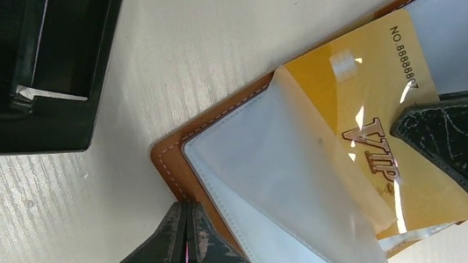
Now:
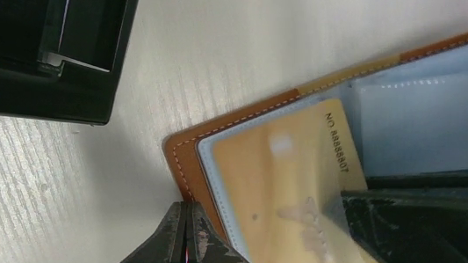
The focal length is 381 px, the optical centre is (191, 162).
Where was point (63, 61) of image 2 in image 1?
[35, 96]
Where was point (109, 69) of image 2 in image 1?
[86, 97]
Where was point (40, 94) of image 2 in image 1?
[12, 131]
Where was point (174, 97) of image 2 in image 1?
[160, 114]
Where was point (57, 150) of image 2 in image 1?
[43, 168]
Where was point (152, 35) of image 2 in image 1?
[137, 52]
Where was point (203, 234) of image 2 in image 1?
on the gripper
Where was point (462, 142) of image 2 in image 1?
hidden
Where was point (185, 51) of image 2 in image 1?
[172, 68]
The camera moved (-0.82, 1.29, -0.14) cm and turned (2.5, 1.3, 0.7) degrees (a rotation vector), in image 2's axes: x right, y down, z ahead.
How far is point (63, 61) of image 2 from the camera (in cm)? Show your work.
In image 1: (35, 96)
Lens distortion: small
Without the rotation = (35, 96) rotated by (-2.5, -1.3, -0.7) degrees = (25, 114)
Parallax in y = 114 - 61 = 53 px
Pixels from centre = 114 - 162 = -48 px
Depth = (focal length * move down - pixels from centre * move ahead) / parallax = (381 * 1.29 - (-48) * (-0.14)) / 53 = (491.49 - 6.72) / 53 = 484.77 / 53 = 9.1 cm
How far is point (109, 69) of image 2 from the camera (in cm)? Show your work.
In image 1: (86, 97)
Lens distortion: small
Without the rotation = (86, 97) rotated by (-2.5, -1.3, -0.7) degrees = (77, 115)
Parallax in y = 115 - 69 = 46 px
Pixels from centre = 115 - 162 = -47 px
Depth = (focal length * move down - pixels from centre * move ahead) / parallax = (381 * 1.29 - (-47) * (-0.14)) / 46 = (491.49 - 6.58) / 46 = 484.91 / 46 = 10.5 cm
